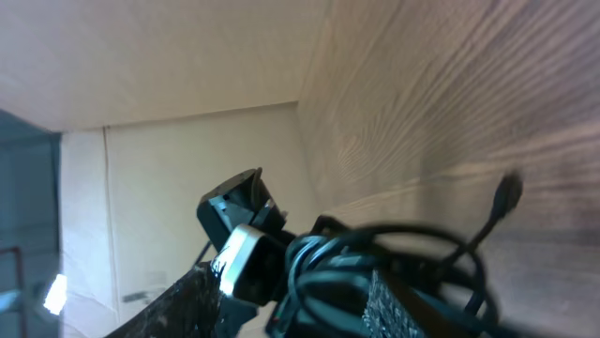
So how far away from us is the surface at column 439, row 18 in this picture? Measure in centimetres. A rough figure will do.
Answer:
31 centimetres.
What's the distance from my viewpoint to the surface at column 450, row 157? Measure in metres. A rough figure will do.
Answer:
The depth is 0.34 metres.
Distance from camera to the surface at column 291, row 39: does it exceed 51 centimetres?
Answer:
yes
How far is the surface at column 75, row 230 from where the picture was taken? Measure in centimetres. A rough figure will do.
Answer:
Estimated at 87 centimetres.
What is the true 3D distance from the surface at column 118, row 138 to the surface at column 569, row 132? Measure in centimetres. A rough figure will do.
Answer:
About 105 centimetres.
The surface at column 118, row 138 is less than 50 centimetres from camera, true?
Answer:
no
